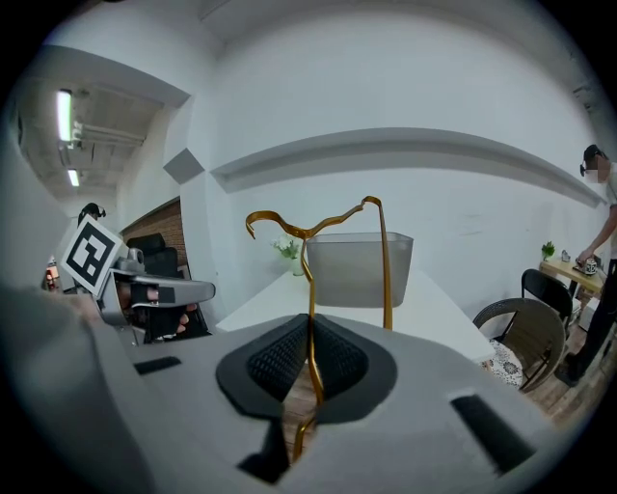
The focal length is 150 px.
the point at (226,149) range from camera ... 0.78 m.
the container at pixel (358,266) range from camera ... 0.44 m.
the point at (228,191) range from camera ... 1.00 m.
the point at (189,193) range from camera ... 0.90 m.
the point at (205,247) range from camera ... 0.92 m.
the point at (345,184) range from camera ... 0.77 m.
